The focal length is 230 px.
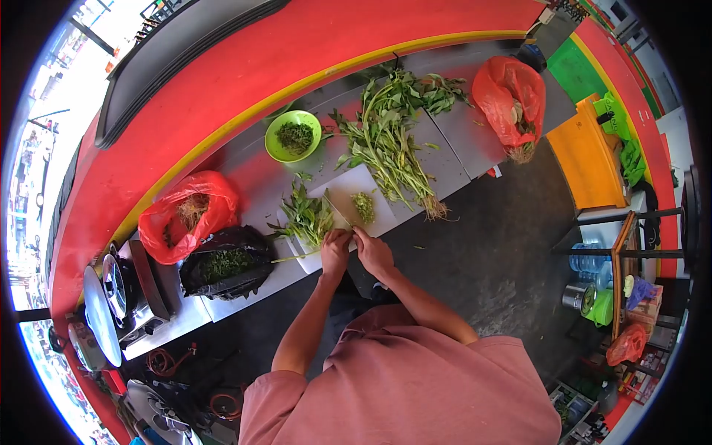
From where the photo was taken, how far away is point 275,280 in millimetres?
639

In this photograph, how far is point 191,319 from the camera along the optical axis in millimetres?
631

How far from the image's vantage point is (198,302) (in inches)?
24.75

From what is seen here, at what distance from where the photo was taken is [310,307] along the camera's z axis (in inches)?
17.87

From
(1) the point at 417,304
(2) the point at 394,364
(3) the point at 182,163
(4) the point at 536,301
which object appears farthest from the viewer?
(4) the point at 536,301

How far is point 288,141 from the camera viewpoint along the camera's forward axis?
26.03 inches

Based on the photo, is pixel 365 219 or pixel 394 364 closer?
pixel 394 364

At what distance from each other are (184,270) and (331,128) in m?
0.63

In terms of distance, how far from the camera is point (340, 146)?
0.67 meters

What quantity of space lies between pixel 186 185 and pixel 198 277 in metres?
0.31

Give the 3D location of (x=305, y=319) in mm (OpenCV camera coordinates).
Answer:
(-99, 196, 428)

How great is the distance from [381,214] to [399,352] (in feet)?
1.32

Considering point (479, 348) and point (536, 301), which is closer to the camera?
point (479, 348)

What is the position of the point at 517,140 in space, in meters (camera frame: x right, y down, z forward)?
(0.523, -0.265, 0.549)

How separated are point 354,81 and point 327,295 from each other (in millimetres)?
718

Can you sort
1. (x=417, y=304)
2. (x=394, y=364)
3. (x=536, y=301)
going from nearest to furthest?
(x=394, y=364) → (x=417, y=304) → (x=536, y=301)

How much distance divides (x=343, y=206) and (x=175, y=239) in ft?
2.06

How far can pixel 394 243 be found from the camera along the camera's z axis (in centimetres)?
152.0

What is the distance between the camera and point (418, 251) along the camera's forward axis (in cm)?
151.3

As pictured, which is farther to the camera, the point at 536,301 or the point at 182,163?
the point at 536,301

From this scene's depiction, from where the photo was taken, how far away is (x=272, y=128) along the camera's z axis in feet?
2.08

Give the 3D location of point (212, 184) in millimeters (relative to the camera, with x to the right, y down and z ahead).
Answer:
(-423, -116, 580)

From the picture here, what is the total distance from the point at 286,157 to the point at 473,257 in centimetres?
142.5
